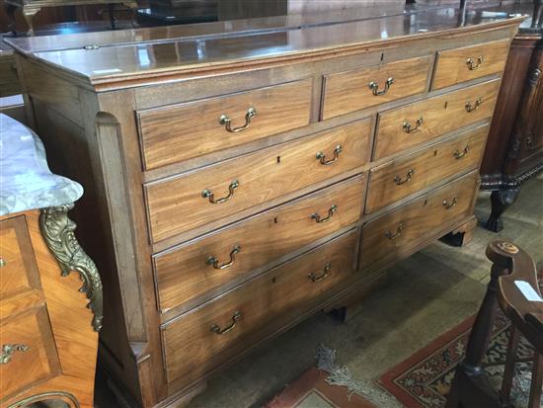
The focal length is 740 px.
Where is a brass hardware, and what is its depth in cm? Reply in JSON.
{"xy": [72, 256], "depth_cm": 155.2}
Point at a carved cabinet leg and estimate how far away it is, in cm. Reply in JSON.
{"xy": [500, 207], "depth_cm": 299.2}
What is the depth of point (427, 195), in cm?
249.2
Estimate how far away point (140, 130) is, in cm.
159.2
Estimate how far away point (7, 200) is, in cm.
139.9
